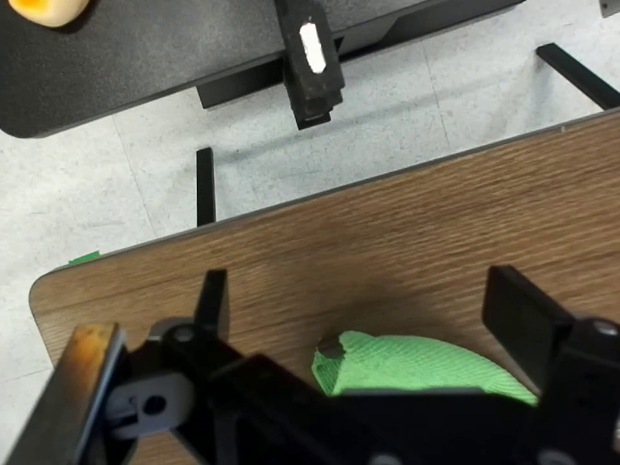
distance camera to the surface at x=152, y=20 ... 22 cm.
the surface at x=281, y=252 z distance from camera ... 25 cm.
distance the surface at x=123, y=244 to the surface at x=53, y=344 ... 76 cm.
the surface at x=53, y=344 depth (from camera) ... 26 cm.
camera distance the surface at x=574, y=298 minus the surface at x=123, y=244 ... -73 cm.
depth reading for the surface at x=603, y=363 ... 10 cm.
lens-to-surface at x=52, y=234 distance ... 98 cm.
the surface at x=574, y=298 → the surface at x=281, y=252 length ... 15 cm.
